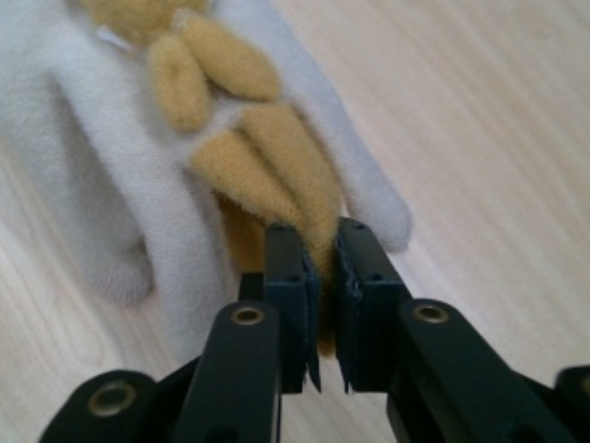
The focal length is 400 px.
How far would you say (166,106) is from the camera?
0.09m

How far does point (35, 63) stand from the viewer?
9.3 cm

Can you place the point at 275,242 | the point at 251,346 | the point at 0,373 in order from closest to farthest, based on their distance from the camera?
the point at 251,346 < the point at 275,242 < the point at 0,373

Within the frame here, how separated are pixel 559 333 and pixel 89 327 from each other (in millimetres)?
217

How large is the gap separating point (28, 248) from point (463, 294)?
192mm

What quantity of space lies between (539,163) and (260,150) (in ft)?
0.64

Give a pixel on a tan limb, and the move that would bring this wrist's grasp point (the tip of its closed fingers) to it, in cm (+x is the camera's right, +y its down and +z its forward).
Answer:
(295, 174), offset (-0.4, -1.7, -1.9)

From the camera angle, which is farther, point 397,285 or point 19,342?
point 19,342

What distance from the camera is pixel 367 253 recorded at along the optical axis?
8.3 cm

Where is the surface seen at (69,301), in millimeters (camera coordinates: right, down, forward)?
(-88, 31, 151)

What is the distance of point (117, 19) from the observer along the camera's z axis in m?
0.09

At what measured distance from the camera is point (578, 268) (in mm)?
215

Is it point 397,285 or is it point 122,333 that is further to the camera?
point 122,333

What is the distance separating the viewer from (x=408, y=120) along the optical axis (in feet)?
0.70

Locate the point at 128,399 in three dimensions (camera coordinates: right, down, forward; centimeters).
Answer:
(-2.3, 2.5, 5.5)

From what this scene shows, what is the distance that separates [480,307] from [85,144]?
0.18 metres

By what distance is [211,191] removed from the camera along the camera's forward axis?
0.10 metres

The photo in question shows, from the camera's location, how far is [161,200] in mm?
94
